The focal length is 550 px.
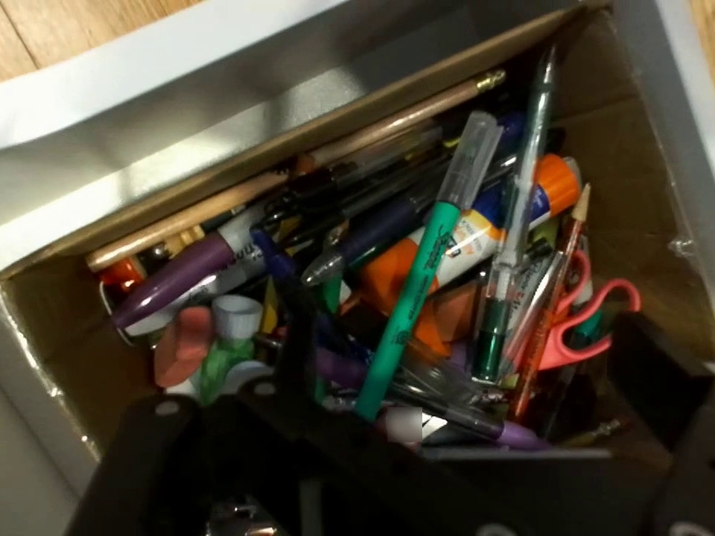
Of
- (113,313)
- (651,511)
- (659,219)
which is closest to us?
(651,511)

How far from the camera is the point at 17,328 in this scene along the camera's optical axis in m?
0.163

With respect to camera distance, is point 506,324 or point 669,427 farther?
point 506,324

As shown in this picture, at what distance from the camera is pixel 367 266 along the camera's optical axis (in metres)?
0.231

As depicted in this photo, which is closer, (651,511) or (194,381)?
(651,511)

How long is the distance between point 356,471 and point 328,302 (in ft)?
0.458

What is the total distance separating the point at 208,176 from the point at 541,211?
0.145 meters

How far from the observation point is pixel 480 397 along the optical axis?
0.806 ft

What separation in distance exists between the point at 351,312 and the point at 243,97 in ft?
0.343

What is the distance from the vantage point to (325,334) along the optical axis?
0.215 m

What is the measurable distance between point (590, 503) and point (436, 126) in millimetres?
173

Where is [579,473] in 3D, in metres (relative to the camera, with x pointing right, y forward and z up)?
(0.037, 0.091, -0.034)

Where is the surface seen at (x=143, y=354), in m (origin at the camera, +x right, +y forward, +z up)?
(-0.092, 0.234, -0.037)

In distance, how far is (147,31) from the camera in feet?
0.509

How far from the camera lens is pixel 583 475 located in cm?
9.1

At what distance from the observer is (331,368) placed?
0.211 metres

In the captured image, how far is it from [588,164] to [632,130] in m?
0.031

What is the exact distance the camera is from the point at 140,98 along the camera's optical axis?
160 millimetres

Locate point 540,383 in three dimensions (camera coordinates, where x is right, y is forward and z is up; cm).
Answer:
(8.9, 26.6, -5.6)

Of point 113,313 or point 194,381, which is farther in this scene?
point 194,381

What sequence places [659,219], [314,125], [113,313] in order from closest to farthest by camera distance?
[314,125]
[113,313]
[659,219]

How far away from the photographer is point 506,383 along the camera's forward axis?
0.259 meters

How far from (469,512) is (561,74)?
0.679 feet
